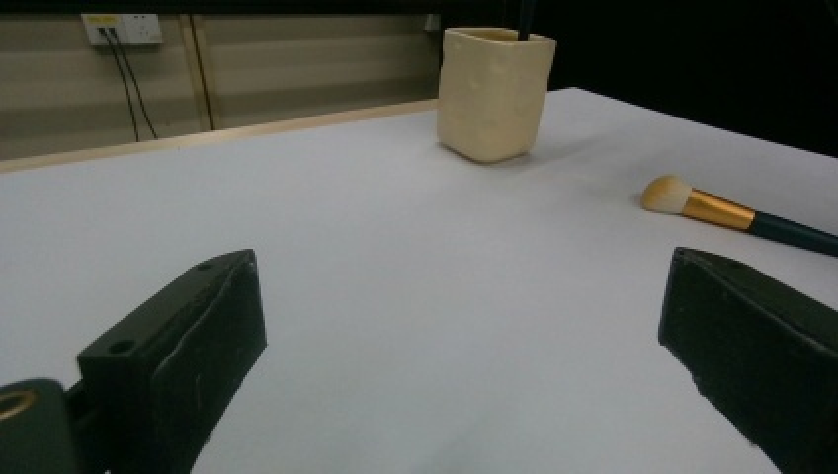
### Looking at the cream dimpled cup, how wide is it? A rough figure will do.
10 cm.

